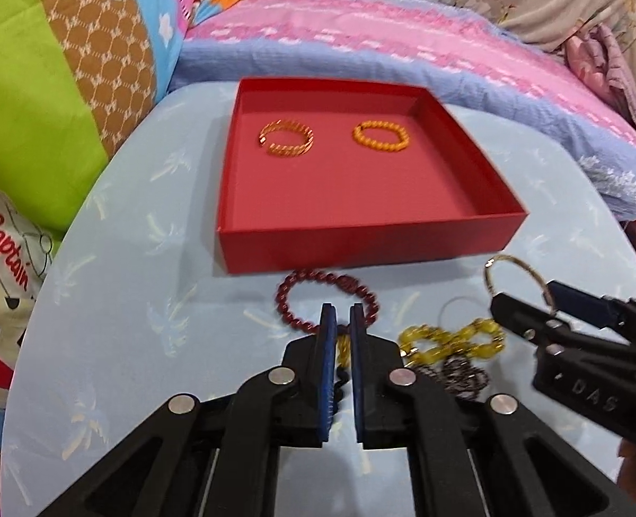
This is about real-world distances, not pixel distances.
The Euclidean distance from the point at <327, 91> to the point at <86, 121> measures 0.284 m.
Looking through the camera, the point at <150, 213> is about 0.260 m away.
Measured from the camera, the point at <134, 289> is 0.217 m away.
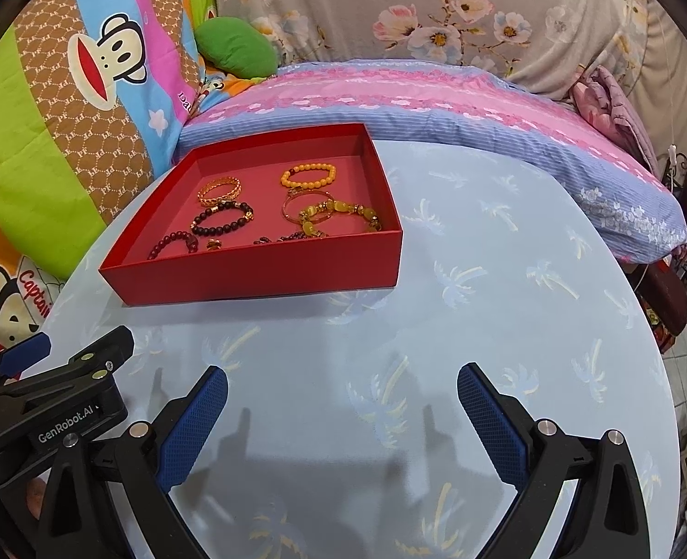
The Euclidean distance from the point at <401, 197> to the point at <256, 416> measures 0.240 m.
Looking through the camera, the point at <401, 197> is about 0.284 m away.
Measured from the camera, the point at <477, 456> is 0.121 m away.
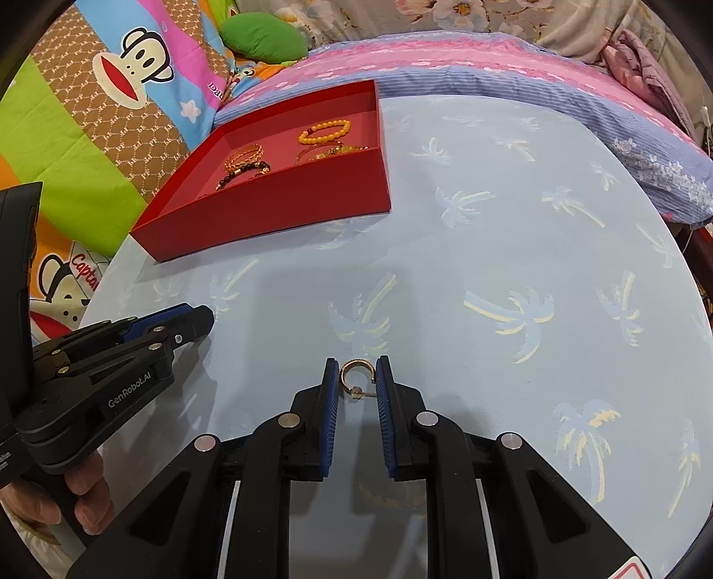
The Euclidean distance from the point at <485, 236> to the point at <389, 290> measures 0.071 m.
Looking through the camera, the point at <536, 161> is about 0.189 m away.
Measured from the camera, the point at <460, 330> is 0.129 m away.
